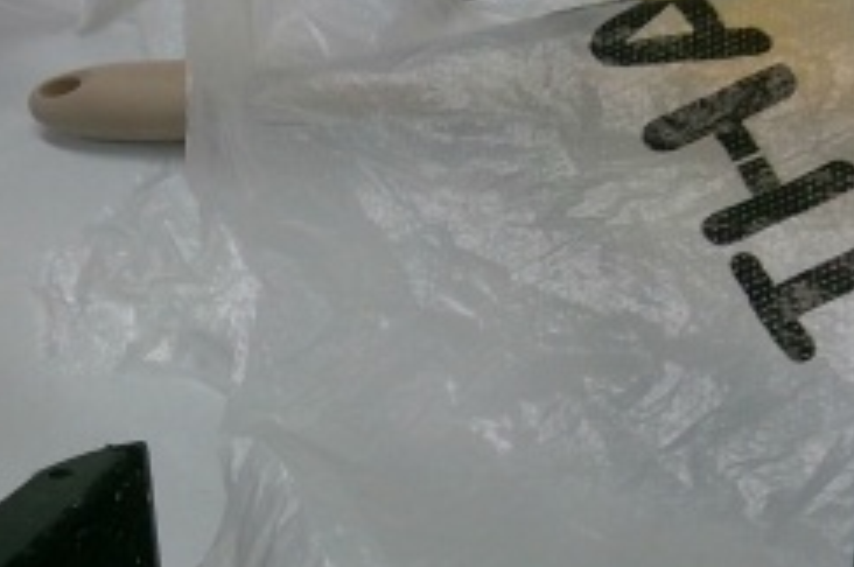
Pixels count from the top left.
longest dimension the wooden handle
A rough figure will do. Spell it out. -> four centimetres
